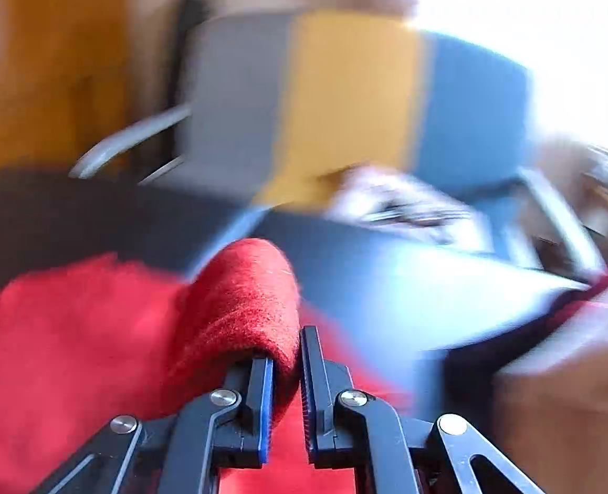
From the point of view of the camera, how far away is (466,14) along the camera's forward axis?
773 mm

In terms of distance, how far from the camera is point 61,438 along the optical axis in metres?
0.144

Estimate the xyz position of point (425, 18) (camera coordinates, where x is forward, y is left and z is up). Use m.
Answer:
(0.751, -0.380, 0.688)

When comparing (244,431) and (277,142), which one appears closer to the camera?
(244,431)

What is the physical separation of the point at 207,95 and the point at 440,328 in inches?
37.62

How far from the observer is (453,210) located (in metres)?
0.732

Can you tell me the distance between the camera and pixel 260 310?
10.8 centimetres

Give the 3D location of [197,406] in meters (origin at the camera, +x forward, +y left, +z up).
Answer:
(0.069, 0.025, -0.039)

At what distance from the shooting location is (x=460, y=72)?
0.714 m

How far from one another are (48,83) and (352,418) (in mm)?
1344

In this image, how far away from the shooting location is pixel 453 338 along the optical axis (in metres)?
0.269

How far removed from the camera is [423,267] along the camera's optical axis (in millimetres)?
349

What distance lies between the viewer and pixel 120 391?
187mm

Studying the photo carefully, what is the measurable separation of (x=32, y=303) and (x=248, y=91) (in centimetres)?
84.4

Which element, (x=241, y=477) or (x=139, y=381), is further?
(x=139, y=381)

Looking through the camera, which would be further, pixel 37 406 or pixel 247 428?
pixel 37 406

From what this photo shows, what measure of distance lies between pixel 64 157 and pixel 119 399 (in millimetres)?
1230
